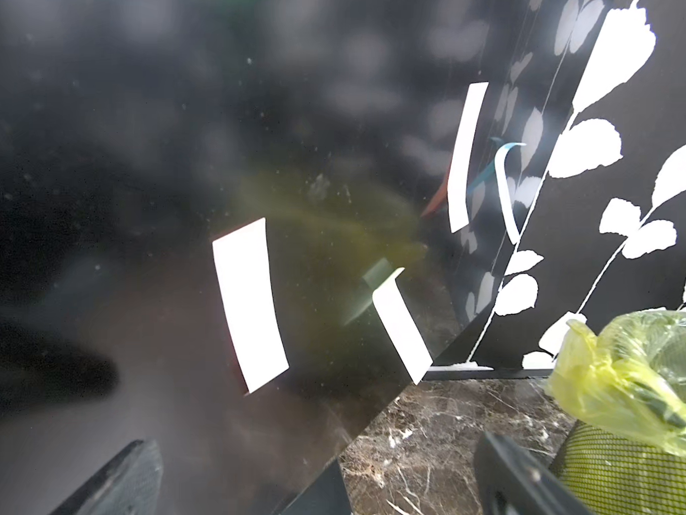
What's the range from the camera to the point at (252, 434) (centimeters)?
15.1
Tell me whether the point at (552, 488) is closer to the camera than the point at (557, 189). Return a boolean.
true
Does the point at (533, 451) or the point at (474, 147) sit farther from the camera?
point at (533, 451)
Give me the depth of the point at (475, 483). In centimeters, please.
45.3
